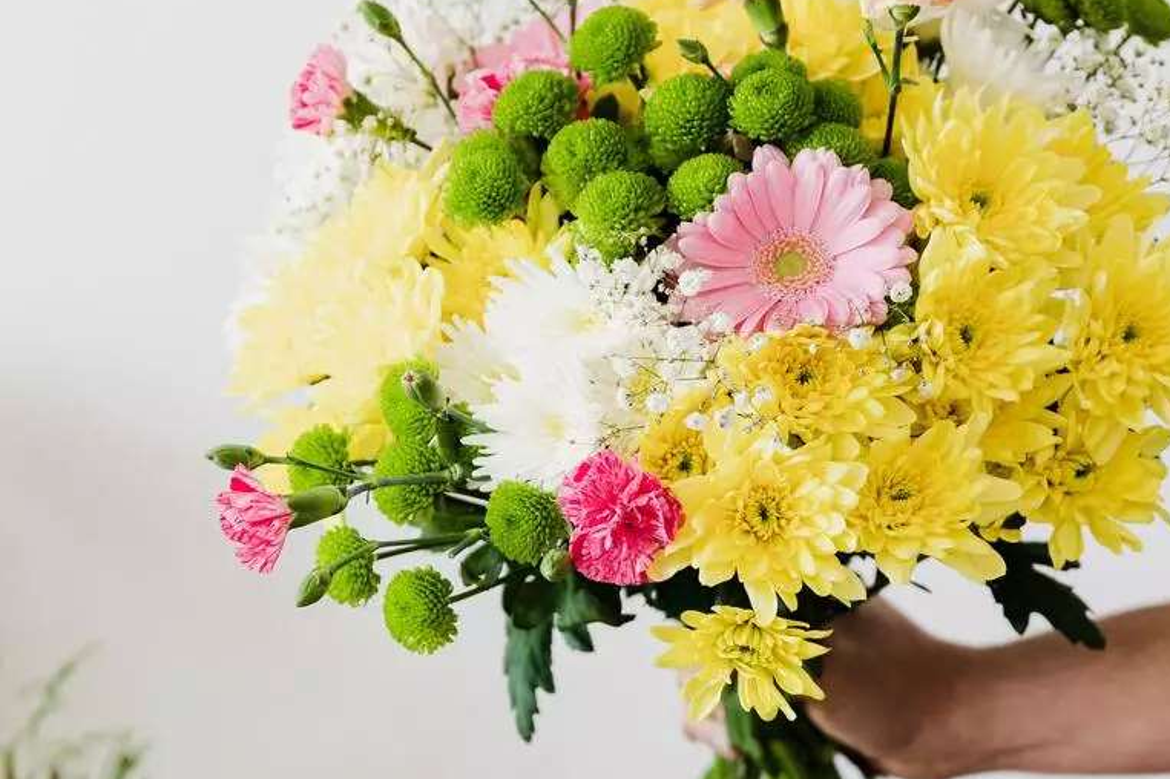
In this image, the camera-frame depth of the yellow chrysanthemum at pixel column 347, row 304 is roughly 106.9 centimetres.
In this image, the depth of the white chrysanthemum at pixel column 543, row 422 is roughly 100.8 centimetres.
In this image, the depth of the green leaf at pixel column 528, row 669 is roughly 112.9 centimetres.
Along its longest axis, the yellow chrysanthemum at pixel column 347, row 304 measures 10.7 centimetres.
